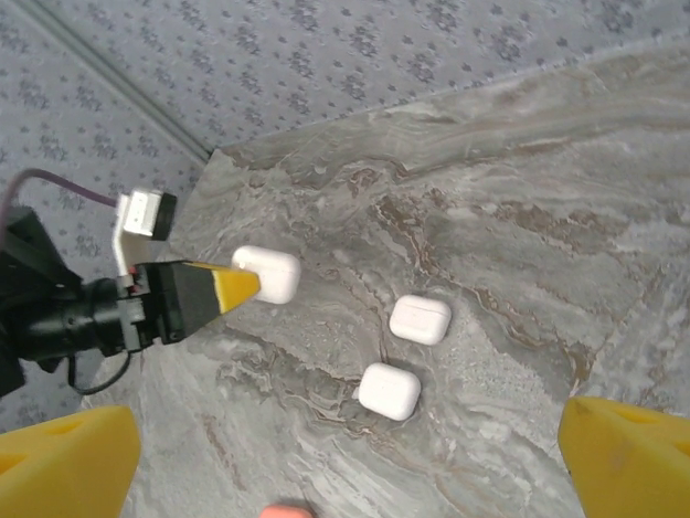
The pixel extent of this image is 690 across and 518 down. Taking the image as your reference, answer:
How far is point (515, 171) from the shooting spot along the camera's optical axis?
0.465m

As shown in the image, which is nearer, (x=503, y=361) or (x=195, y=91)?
(x=503, y=361)

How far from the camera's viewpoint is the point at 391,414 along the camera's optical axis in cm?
38.7

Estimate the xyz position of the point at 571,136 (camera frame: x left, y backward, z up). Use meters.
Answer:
(-0.237, -0.449, 0.128)

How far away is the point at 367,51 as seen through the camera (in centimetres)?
59.5

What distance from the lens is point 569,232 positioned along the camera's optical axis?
0.398m

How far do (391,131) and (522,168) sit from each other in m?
0.215

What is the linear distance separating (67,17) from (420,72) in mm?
605

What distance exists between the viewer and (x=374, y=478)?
0.382m

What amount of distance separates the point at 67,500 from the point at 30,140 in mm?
824

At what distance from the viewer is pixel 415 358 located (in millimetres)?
419

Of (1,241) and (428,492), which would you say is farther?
(428,492)

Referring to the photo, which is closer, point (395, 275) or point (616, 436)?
point (616, 436)

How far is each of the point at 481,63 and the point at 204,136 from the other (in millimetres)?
597

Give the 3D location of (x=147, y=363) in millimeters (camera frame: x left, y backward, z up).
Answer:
(303, -657, -161)

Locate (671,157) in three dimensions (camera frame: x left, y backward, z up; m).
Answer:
(-0.291, -0.381, 0.091)

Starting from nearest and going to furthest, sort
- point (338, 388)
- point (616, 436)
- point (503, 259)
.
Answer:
point (616, 436), point (503, 259), point (338, 388)

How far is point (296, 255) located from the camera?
59.2 centimetres

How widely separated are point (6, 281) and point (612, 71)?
1.960ft

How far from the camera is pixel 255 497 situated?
1.435ft

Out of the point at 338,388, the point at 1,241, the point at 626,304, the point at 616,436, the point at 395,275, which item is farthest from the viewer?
the point at 395,275

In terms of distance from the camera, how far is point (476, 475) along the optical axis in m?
0.340

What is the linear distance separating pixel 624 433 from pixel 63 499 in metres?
0.096
